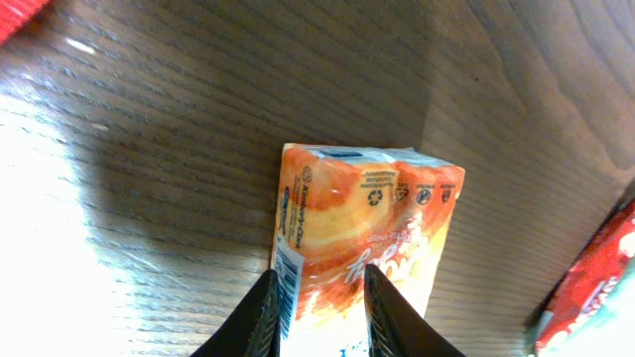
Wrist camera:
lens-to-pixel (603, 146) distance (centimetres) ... 19.4
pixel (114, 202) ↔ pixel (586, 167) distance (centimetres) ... 24.3
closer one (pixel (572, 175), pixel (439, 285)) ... pixel (439, 285)
